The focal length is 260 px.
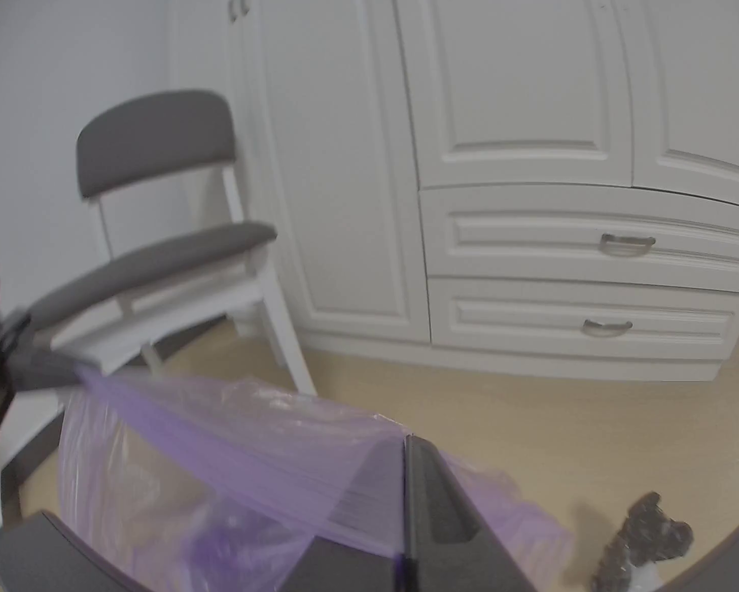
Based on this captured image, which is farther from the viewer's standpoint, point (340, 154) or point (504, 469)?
point (340, 154)

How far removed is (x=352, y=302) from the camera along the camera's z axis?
0.682m

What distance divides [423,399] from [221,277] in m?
0.484

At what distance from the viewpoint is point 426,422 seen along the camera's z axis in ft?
1.685

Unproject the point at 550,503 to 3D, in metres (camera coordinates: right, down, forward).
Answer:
(0.282, 0.335, 0.288)

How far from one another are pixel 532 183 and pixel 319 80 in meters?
0.476

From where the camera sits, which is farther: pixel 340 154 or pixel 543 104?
pixel 340 154

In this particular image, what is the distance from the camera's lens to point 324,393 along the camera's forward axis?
2.152ft

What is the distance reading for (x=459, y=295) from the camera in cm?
54.4

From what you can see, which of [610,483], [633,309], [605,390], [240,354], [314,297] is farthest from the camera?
[240,354]

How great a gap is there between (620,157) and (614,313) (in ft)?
0.994

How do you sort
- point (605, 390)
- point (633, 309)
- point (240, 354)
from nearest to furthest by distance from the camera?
point (633, 309) → point (605, 390) → point (240, 354)

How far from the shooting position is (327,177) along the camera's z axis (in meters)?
0.556

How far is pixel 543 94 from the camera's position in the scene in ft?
1.038

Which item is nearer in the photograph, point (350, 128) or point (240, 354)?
point (350, 128)

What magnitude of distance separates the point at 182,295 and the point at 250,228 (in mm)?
118

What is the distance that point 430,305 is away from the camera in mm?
586

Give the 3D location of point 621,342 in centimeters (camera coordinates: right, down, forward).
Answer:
(54.1, 9.9, 41.2)

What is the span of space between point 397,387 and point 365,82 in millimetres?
677

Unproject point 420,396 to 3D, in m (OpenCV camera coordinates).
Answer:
(0.117, 0.237, 0.585)

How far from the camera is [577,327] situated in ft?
1.476

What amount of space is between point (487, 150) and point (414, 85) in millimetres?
181

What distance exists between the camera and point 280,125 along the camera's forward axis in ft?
1.787
